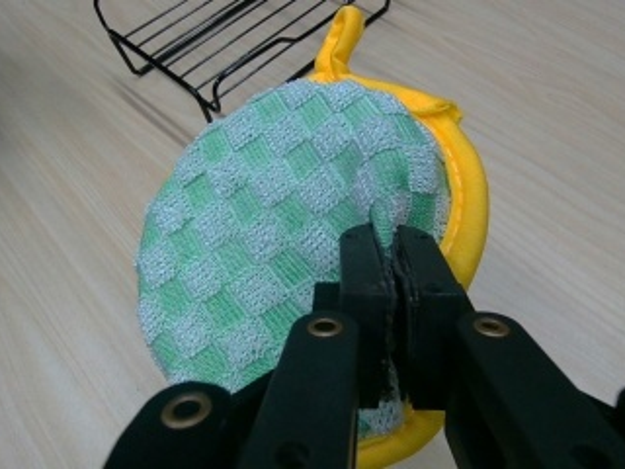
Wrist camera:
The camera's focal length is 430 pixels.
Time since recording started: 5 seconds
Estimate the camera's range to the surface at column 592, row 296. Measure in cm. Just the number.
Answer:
22.8
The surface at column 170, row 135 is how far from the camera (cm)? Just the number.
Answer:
32.5
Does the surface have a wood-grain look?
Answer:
Yes, it does
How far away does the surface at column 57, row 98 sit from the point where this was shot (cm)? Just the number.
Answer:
36.0
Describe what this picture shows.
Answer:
A black gripper is holding a round green and grey checked pad with yellow trim above a pale wood-grain surface, with a black wire rack behind it.
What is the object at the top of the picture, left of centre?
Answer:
A black wire rack
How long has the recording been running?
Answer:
The recording has been running for 5 seconds.
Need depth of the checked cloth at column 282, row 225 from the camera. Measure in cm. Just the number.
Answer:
9.9
